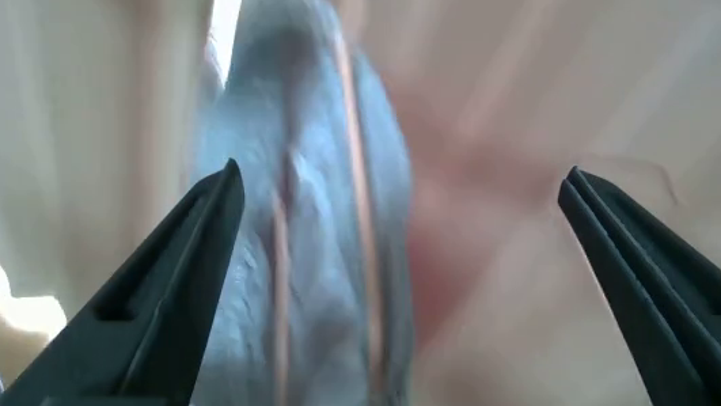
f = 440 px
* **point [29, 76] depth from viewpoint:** 57.7 cm
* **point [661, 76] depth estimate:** 42.2 cm
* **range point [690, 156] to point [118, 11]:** 61.6 cm
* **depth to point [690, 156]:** 46.4 cm
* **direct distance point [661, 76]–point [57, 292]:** 109.1 cm
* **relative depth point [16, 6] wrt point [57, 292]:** -41.2 cm
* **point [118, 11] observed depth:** 44.3 cm
